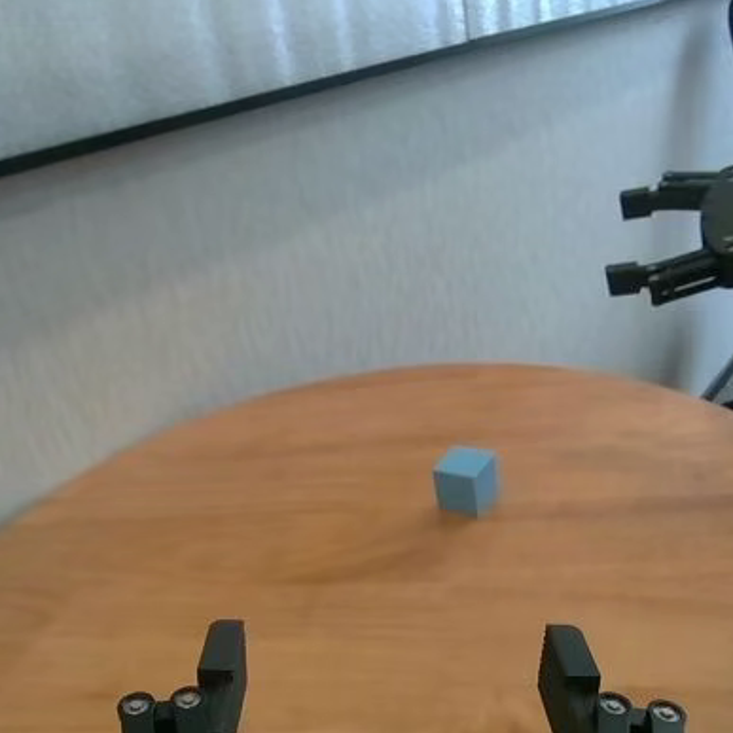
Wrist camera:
- depth to the blue block seen at (x=463, y=476): 46.0 cm
- true width of the blue block seen at (x=463, y=476): 4.0 cm
